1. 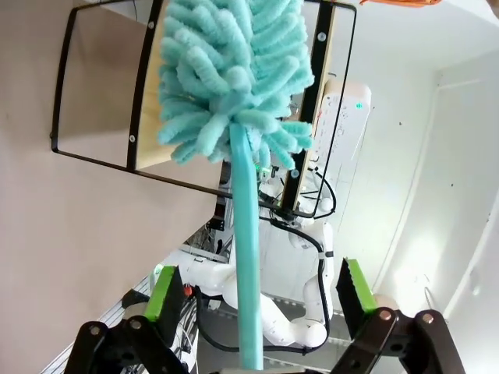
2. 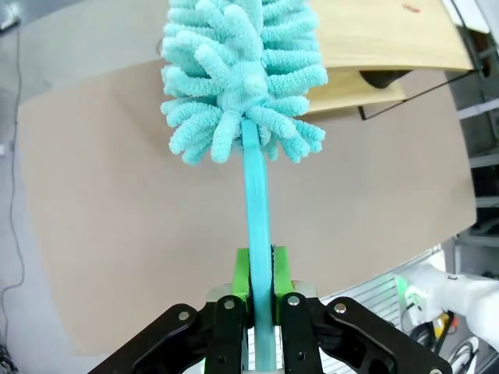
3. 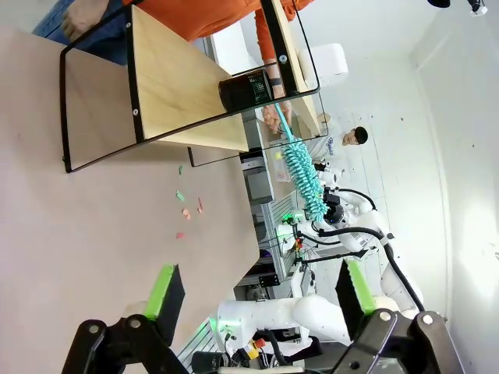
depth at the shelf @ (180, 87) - 1.3 feet
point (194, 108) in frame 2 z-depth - 0.4 feet
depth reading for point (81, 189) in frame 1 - 1.4 feet
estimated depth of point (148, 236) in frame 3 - 1.7 feet
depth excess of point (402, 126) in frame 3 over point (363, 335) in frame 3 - 10.3 feet
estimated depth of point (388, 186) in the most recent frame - 11.2 feet
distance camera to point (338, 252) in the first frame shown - 13.1 feet
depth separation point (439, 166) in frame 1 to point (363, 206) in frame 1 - 3.2 feet
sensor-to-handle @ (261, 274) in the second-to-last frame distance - 0.4 feet
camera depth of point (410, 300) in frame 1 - 8.8 feet
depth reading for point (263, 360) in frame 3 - 3.7 feet
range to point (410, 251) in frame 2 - 2.1 feet
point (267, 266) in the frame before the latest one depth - 0.4 feet
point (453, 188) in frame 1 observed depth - 7.6 feet
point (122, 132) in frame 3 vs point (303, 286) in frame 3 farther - point (303, 286) in frame 3
